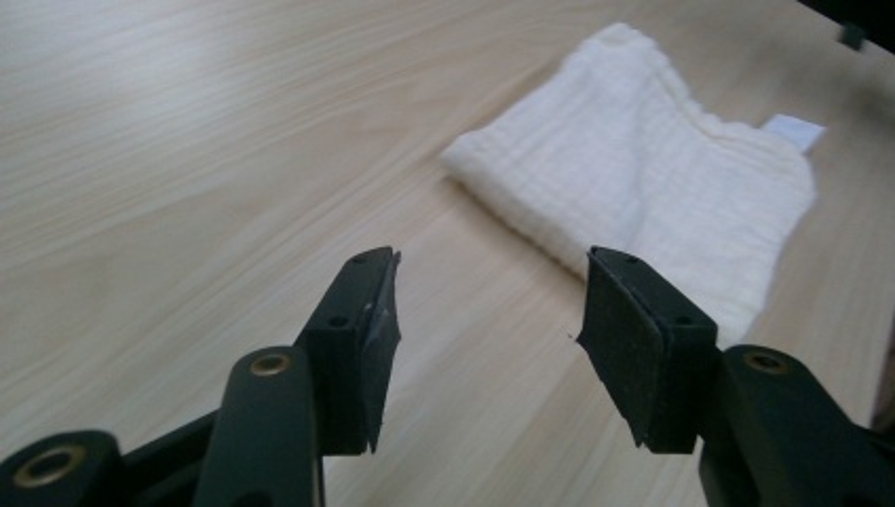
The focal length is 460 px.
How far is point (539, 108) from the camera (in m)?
0.216
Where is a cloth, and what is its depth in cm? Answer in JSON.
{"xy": [604, 165], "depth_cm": 20.9}
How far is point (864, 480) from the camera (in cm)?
4.8
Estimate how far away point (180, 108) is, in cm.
20.6
